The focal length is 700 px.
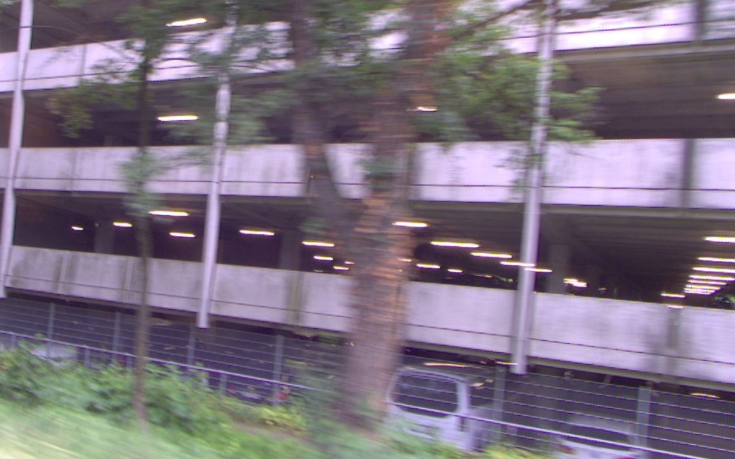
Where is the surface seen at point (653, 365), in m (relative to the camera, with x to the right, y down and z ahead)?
(4.98, 2.35, 13.05)

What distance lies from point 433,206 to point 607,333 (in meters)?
4.11

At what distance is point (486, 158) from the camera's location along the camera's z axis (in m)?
14.6

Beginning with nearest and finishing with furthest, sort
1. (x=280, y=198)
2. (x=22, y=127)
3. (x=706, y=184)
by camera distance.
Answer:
(x=706, y=184) < (x=280, y=198) < (x=22, y=127)

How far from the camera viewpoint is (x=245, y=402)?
15235 mm

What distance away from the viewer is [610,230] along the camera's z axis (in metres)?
16.8

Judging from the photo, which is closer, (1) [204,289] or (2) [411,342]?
(2) [411,342]

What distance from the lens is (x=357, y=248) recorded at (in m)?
5.72

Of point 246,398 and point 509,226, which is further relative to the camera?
point 509,226

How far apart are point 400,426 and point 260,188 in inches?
243

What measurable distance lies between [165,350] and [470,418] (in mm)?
7770

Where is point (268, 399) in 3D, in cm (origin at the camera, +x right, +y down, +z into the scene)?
(-237, 390, 1622)

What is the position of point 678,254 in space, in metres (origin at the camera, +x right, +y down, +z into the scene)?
(8.66, 0.74, 21.18)

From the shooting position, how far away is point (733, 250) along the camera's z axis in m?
18.4

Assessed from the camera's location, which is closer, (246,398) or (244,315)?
(246,398)

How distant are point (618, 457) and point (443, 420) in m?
3.32

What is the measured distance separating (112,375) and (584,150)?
10607 millimetres

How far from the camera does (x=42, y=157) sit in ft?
63.8

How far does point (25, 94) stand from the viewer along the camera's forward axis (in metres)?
20.1

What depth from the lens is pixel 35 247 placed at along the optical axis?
1932 cm

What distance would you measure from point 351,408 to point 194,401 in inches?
464

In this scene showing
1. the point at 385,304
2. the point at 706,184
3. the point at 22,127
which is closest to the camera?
the point at 385,304

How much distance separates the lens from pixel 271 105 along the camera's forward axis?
5888 millimetres
